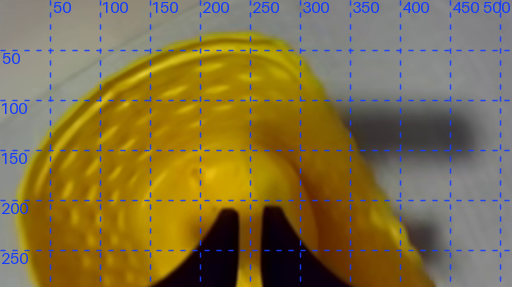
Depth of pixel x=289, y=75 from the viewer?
About 193 mm

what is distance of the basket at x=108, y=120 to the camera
About 217 mm

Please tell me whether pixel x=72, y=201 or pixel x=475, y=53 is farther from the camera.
Pixel x=475, y=53

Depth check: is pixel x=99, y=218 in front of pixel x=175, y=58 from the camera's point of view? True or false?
False

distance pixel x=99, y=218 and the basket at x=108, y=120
About 66 mm

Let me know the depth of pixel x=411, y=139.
About 258 mm

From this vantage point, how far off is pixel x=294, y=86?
About 198 mm

